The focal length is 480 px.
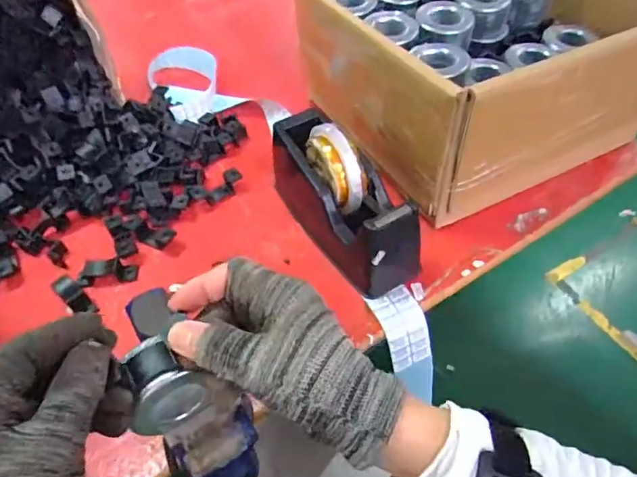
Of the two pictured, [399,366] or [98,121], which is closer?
[399,366]

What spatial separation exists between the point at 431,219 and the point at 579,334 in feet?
3.378

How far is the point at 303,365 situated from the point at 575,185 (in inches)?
18.38

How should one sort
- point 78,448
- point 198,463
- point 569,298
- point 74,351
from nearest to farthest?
point 78,448, point 74,351, point 198,463, point 569,298

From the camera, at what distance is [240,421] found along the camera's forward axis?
1.065 feet

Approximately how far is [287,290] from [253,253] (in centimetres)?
26.7

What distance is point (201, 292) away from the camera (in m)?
0.288

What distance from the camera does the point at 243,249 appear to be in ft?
1.758

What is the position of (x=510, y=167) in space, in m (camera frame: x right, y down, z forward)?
(0.203, -0.076, 0.513)

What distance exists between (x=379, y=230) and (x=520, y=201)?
225mm

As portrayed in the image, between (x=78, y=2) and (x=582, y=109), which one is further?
(x=78, y=2)

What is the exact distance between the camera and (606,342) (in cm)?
129.9

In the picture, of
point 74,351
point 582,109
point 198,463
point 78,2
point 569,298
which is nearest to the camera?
point 74,351

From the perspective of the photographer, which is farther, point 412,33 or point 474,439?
point 412,33

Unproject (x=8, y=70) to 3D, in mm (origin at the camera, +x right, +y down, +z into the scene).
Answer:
(-379, -205, 592)

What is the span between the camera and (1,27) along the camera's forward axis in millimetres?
598

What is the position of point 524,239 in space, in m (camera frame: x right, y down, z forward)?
(0.218, 0.001, 0.512)

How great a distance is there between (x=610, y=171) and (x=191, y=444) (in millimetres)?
551

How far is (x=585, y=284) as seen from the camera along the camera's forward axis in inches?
55.14

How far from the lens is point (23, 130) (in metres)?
0.581

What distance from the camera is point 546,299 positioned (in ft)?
4.655

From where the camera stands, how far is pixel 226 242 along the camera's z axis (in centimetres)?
54.3

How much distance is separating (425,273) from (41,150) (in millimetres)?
471
